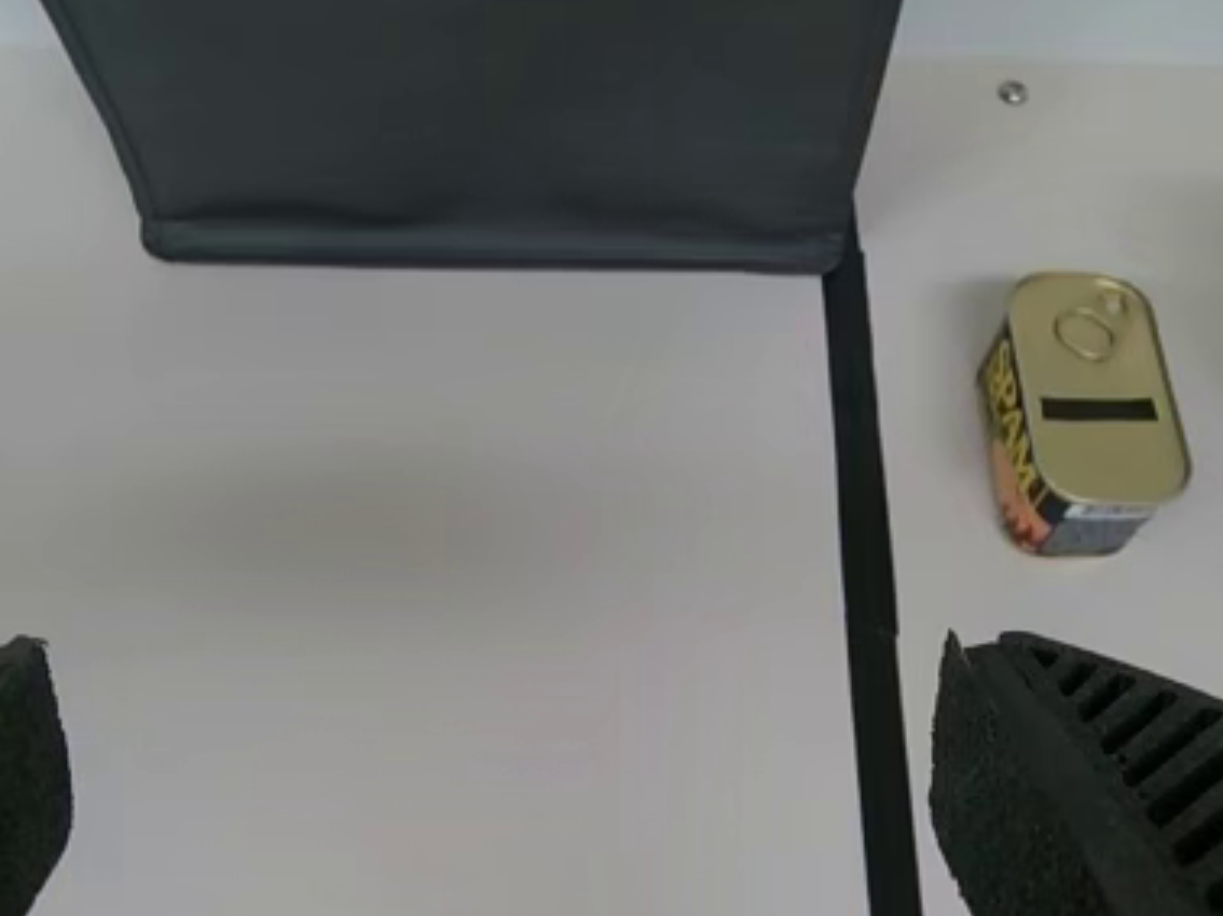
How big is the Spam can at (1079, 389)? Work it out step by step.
Real size ≈ 10.9 cm
Edge pixels: (1064, 274), (1102, 550)
Apparent size = √((1102 − 1064)² + (550 − 274)²) = 279 px
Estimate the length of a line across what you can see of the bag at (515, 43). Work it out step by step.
Real size ≈ 29.3 cm
Edge pixels: (66, 43), (888, 43)
Apparent size = 888 − 66 = 822 px
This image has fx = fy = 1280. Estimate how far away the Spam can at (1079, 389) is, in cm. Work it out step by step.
Distance from the camera = focal length × real size ÷ apparent size = 1280 × 10.9 ÷ 279 = 50.0 cm
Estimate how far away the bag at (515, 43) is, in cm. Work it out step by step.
Distance from the camera = focal length × real size ÷ apparent size = 1280 × 29.3 ÷ 822 = 45.6 cm
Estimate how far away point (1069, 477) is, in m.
0.452
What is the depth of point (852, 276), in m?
0.547
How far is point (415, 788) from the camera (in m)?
0.449
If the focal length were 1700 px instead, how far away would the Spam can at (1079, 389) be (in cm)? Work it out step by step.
Distance from the camera = focal length × real size ÷ apparent size = 1700 × 10.9 ÷ 279 = 66.4 cm
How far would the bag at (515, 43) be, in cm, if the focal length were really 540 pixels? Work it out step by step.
Distance from the camera = focal length × real size ÷ apparent size = 540 × 29.3 ÷ 822 = 19.2 cm
